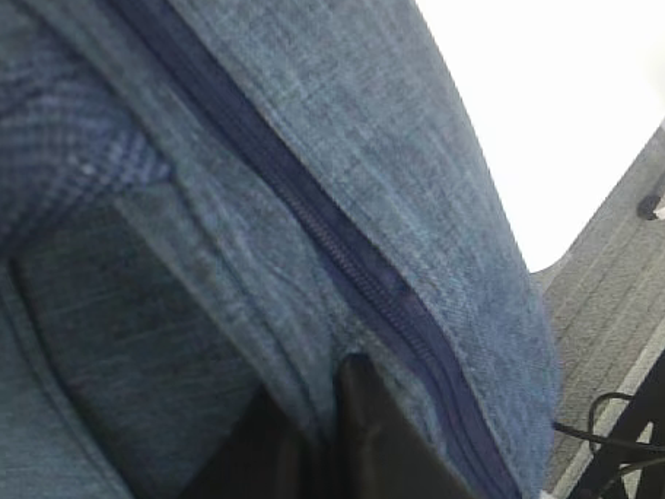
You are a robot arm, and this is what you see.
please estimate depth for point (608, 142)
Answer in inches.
Maybe 19.6 in.
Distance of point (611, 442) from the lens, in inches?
Approximately 20.7 in.
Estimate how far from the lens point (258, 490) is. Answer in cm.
8.0 cm, roughly.
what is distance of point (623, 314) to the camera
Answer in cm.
It's 159.5 cm away.
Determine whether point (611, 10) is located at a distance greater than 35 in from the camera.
no
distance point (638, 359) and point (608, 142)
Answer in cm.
~121.8 cm
